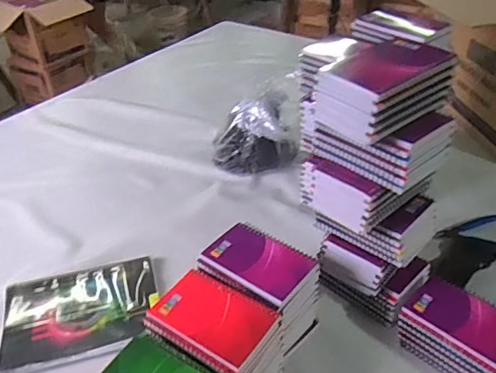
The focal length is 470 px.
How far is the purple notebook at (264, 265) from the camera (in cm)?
60.0
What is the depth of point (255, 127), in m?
0.86
